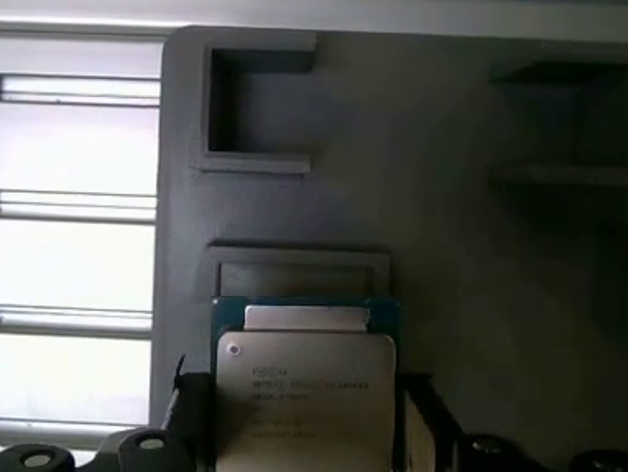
Measured from the camera, the closer of the grey fixture tray at (x=466, y=242) and the cpu at (x=304, y=397) is the cpu.
Depth-wise, the spot at (x=544, y=272) exceeds the spot at (x=618, y=157) by 3.1cm.
Relative to the camera, the spot at (x=301, y=176) sits at a depth of 21.2cm.
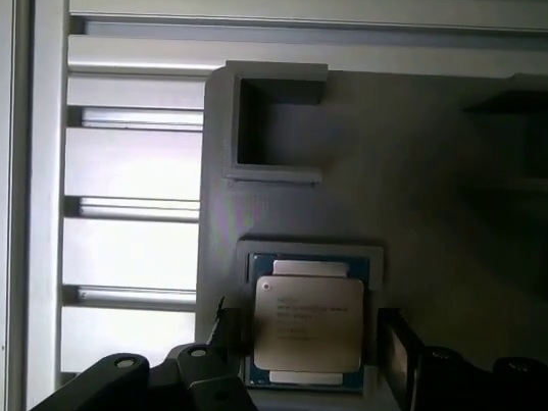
Measured from the camera, the closer of the spot at (x=275, y=271) and the spot at (x=200, y=366) is the spot at (x=200, y=366).
Relative to the camera, the chip at (x=308, y=325) sits at a depth of 15.6cm.
